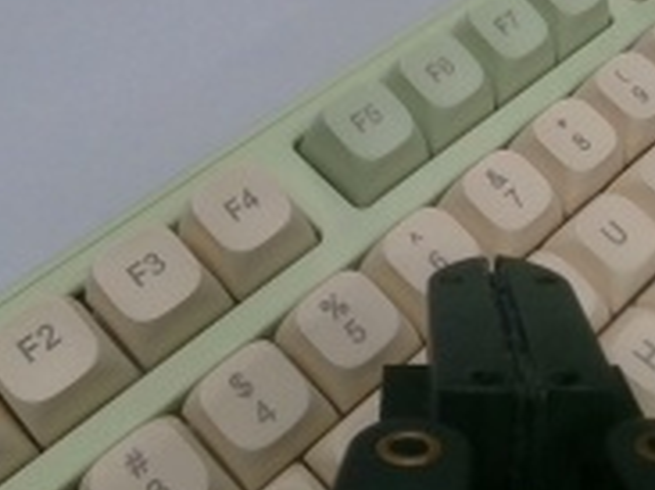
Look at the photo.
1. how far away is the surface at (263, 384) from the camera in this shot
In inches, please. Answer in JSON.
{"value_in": 4.7}
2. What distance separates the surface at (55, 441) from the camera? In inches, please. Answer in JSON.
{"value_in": 4.8}
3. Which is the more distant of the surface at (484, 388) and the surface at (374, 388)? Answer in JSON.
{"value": "surface at (374, 388)"}
